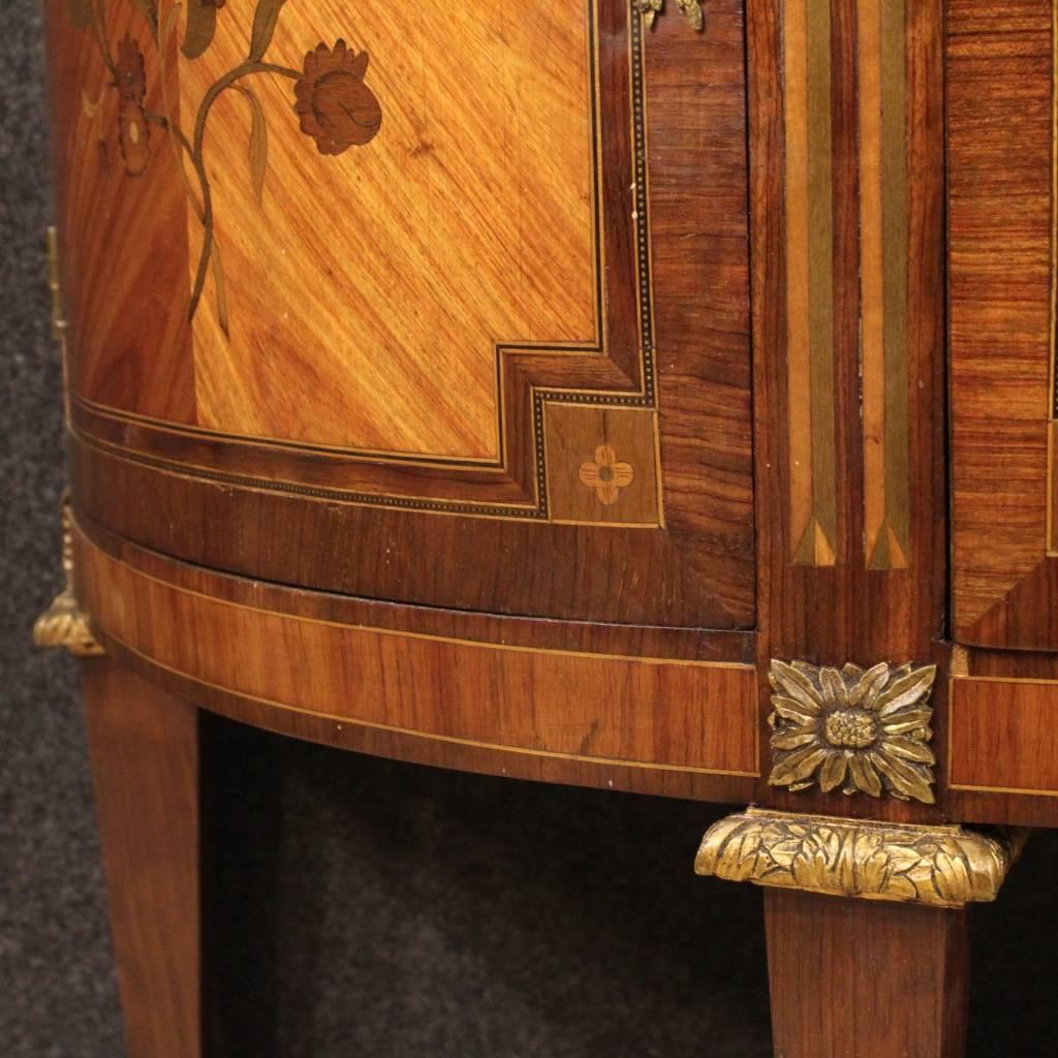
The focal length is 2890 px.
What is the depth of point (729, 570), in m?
0.89
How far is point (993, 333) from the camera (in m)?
0.85
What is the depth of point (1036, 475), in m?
0.85
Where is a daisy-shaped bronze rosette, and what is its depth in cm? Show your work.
Position in the image: (852, 728)
Edges: (770, 715), (927, 743)
Size in pixels = sqrt((927 - 770)^2 + (743 - 715)^2) = 159 px
Real size: about 4.8 cm
Distance = focal length * real size / size in pixels = 2890 * 4.8 / 159 = 87.2 cm
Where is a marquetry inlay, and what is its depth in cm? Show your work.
Position in the image: (602, 465)
Edges: (558, 403), (643, 525)
Size in pixels = sqrt((643 - 558)^2 + (525 - 403)^2) = 149 px
Real size: about 4.6 cm
Distance = focal length * real size / size in pixels = 2890 * 4.6 / 149 = 89.2 cm
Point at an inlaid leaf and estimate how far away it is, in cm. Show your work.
Position in the image: (256, 144)
Edges: (250, 89), (260, 204)
Size in pixels = sqrt((260 - 250)^2 + (204 - 89)^2) = 115 px
Real size: about 3.7 cm
Distance = focal length * real size / size in pixels = 2890 * 3.7 / 115 = 93.0 cm
